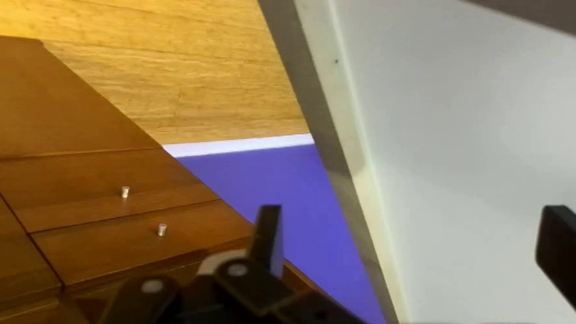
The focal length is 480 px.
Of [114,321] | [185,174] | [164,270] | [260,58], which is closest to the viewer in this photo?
[114,321]

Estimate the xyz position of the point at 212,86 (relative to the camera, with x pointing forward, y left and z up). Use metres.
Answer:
(1.893, 0.292, 0.293)

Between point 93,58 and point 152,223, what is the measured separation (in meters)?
0.94

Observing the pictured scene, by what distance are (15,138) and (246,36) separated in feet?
3.69

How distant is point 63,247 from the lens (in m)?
0.69

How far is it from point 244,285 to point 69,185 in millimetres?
791

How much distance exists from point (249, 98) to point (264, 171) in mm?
324

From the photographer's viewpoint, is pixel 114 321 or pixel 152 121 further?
pixel 152 121

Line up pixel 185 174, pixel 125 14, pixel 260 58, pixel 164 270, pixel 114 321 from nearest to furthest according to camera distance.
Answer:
pixel 114 321 < pixel 164 270 < pixel 185 174 < pixel 125 14 < pixel 260 58

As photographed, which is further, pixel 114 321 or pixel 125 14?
pixel 125 14

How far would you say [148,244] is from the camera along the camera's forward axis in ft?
2.43

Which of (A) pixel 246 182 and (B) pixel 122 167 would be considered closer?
(B) pixel 122 167

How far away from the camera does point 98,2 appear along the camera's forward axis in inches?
57.91

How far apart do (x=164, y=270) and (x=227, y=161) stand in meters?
1.28

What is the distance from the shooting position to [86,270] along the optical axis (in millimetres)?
659

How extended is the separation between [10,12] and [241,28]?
766mm

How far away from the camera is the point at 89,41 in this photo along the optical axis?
1.51 m

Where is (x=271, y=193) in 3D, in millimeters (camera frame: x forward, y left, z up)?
(1802, 62, -120)

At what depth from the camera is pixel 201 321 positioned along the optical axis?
0.371ft

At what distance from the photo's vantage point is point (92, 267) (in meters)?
0.67

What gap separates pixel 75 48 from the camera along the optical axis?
1489 millimetres

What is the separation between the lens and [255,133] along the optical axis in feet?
7.14

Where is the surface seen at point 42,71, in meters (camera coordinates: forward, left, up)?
(1.223, 0.601, 0.223)
